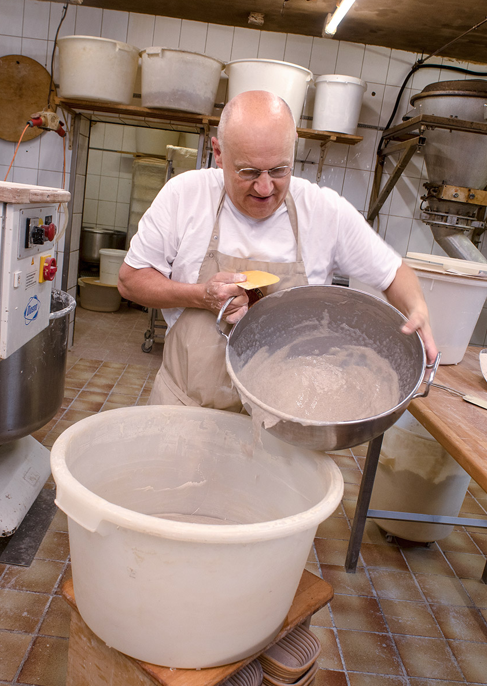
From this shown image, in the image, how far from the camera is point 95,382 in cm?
362

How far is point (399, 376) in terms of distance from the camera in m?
1.19

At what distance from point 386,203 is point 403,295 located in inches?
119

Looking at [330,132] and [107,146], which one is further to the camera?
[107,146]

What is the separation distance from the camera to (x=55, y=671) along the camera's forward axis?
1.53 meters

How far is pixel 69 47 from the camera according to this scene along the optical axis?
3415mm

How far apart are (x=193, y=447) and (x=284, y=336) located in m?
0.34

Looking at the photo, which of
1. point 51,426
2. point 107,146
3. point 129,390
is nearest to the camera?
point 51,426

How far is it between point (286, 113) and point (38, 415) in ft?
4.56

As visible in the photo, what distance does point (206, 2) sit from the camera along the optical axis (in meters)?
3.43

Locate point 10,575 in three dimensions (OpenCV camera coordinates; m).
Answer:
(-0.80, 0.79, 1.87)

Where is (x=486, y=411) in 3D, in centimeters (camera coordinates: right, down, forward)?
(72, 20, 161)

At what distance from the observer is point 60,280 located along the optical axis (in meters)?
4.01

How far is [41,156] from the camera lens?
4.04 m

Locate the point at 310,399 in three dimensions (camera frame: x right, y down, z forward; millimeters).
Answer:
(156, 132, 1268)

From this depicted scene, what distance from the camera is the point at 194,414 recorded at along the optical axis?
1.29 meters

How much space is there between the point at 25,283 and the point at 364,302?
1.02 metres

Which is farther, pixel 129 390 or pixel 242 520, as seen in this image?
pixel 129 390

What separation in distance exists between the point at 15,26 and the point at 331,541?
4.02 meters

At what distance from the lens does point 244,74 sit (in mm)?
3344

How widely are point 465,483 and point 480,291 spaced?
0.78 metres

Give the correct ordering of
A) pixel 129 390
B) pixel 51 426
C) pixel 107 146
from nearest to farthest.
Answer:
pixel 51 426 < pixel 129 390 < pixel 107 146

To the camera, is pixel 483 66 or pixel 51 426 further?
pixel 483 66
